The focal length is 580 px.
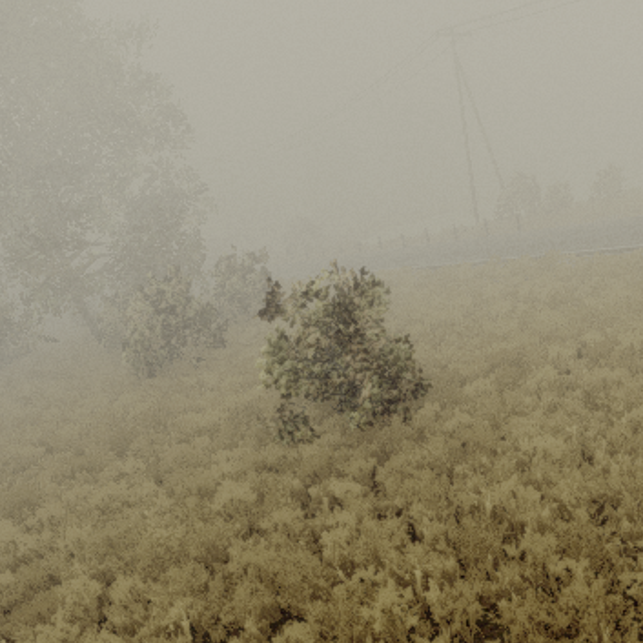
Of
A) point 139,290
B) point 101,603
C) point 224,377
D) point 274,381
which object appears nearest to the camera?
point 101,603

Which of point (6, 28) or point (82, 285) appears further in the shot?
point (82, 285)

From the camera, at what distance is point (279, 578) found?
5945 mm

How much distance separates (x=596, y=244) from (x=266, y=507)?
1851cm

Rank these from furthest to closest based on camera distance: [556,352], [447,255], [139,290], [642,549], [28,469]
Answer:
[447,255], [139,290], [28,469], [556,352], [642,549]

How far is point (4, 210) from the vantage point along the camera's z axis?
28.1 meters

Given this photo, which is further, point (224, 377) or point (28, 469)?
point (224, 377)

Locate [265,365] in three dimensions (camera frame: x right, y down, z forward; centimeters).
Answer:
(-92, 81, 1021)

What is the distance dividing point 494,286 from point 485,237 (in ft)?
53.6

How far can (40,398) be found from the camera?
19192 millimetres

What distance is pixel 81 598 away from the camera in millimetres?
6922

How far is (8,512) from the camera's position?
36.0 ft

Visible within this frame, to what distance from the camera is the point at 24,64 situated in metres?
30.3

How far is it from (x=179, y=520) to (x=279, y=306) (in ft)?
12.9

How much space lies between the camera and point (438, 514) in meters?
6.88

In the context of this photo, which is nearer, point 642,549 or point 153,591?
point 642,549

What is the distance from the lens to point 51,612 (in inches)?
277

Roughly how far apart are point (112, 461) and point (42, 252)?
17.1 m

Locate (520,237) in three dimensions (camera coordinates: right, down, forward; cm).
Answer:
(984, -400, 2872)

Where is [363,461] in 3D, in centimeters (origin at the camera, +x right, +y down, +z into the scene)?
(62, 206, 828)

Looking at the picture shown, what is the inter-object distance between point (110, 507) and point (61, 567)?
164 centimetres
